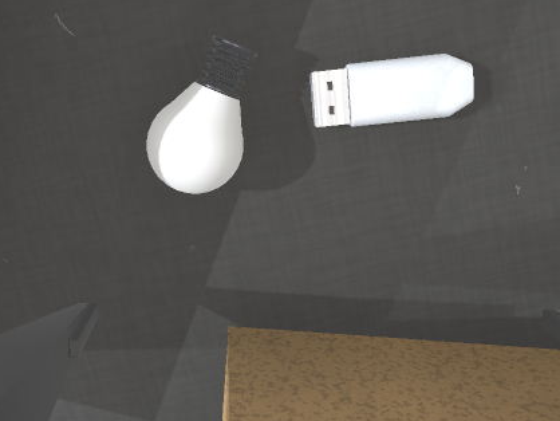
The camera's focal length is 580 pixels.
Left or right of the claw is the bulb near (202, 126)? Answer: Left
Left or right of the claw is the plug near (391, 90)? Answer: Right
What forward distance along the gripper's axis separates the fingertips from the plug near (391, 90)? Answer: 16 millimeters
